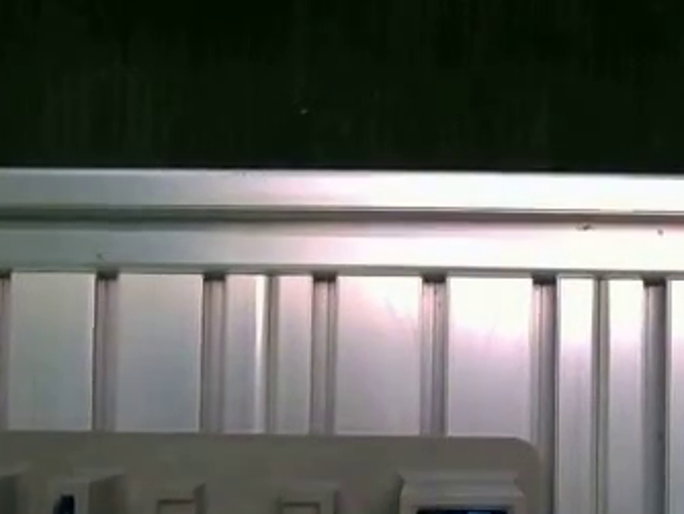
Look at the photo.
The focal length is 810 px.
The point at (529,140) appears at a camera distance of 109.0 cm.
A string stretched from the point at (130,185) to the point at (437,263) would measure 11.5 cm.
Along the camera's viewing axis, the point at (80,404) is 29.9 cm out.
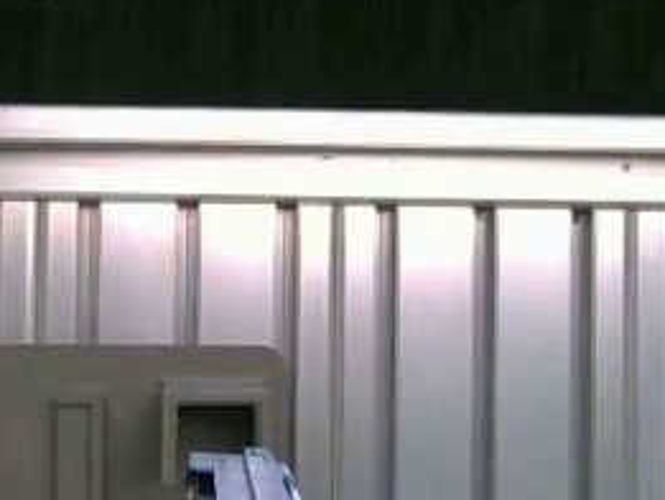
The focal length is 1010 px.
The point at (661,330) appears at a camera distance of 42.4 cm.
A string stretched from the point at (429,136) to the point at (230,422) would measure 13.8 cm.
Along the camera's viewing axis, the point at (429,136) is 41.3 cm out.
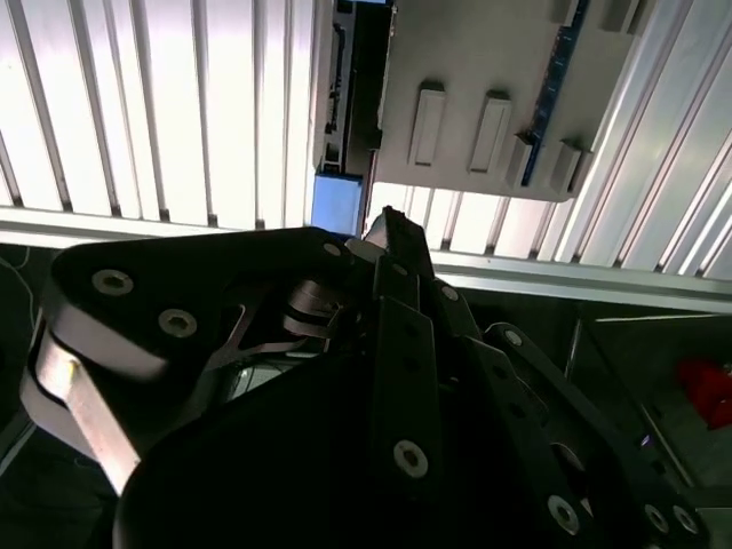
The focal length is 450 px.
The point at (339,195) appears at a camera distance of 19.7 cm.
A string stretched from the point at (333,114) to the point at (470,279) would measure 26.0 cm.
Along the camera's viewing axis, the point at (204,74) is 31.7 cm out.
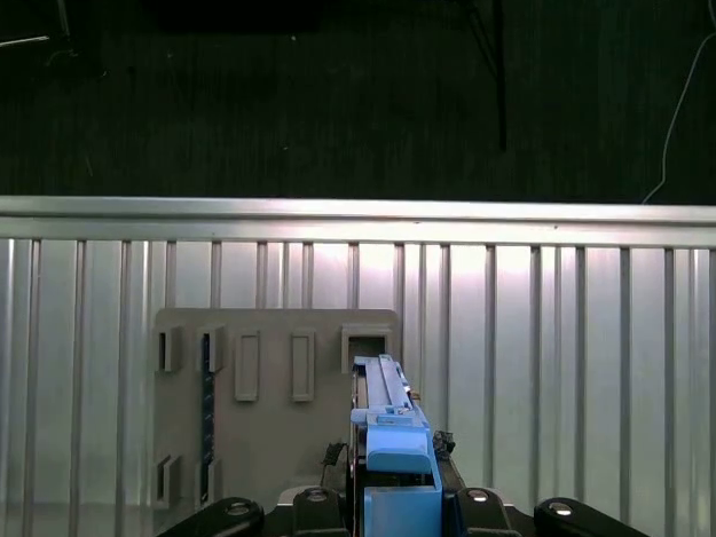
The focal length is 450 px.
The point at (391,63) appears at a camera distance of 121.7 cm.
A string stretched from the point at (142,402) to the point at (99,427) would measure 4.4 cm.
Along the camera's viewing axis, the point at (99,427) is 38.7 cm out.
